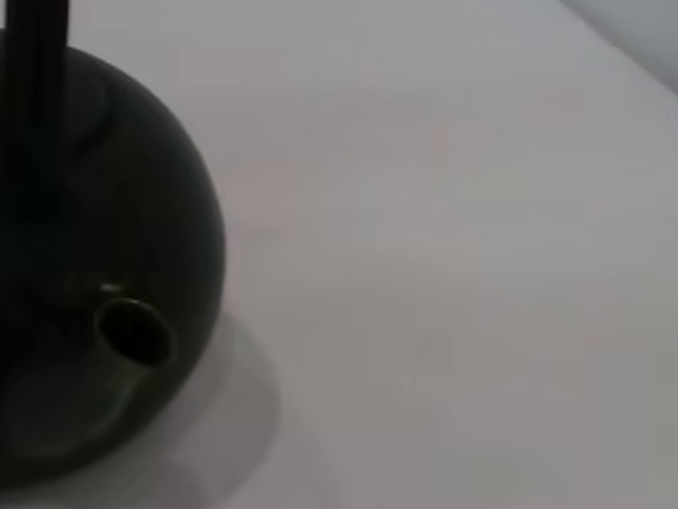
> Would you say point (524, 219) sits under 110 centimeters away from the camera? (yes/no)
Yes
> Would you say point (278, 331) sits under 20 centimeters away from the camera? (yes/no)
No
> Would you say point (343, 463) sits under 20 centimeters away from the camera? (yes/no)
No
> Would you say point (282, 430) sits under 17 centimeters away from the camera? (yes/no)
No
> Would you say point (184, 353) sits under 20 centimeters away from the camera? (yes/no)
No
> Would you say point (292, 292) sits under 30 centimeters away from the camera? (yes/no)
No
